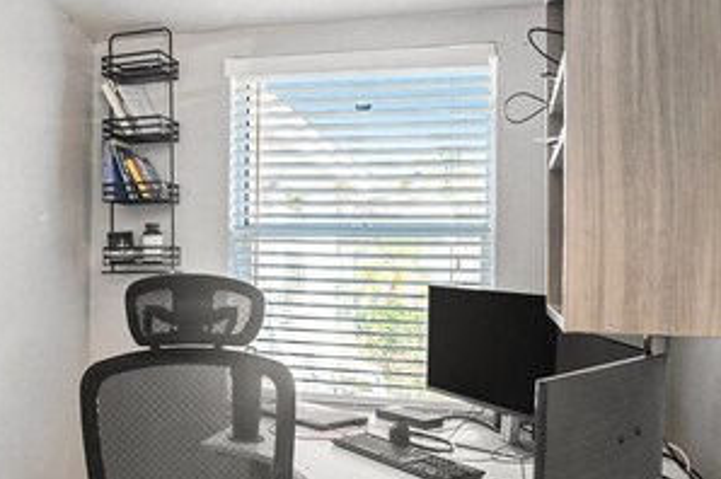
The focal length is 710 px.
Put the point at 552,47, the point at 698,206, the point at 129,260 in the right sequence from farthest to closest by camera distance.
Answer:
the point at 129,260 > the point at 552,47 > the point at 698,206

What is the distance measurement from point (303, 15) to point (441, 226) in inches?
41.0

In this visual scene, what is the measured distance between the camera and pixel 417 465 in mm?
1939

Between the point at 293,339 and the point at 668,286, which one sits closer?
the point at 668,286

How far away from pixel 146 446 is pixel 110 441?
0.09 m

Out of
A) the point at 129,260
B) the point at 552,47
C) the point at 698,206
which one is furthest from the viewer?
the point at 129,260

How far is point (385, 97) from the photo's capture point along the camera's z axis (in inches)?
118

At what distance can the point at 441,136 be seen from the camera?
2.98 meters

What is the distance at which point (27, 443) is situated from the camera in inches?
100

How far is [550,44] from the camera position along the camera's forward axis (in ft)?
6.55

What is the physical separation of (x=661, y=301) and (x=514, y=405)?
1.00 m

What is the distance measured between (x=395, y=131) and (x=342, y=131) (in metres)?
0.22

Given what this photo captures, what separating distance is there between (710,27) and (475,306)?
1.27 meters

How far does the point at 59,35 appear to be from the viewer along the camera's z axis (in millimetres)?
2817

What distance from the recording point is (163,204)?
307 centimetres

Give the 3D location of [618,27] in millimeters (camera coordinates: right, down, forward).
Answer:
(420, -350, 1272)

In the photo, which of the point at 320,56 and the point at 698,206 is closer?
the point at 698,206

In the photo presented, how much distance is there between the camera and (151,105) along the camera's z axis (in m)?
3.13

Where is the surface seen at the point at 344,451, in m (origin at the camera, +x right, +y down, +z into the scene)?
(-0.06, 0.65, 2.14)

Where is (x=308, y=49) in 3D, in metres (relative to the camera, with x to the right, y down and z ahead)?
(-0.24, -0.80, 3.08)

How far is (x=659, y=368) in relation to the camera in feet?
4.06

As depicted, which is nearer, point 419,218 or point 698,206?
point 698,206

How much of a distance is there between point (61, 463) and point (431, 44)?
7.52 feet
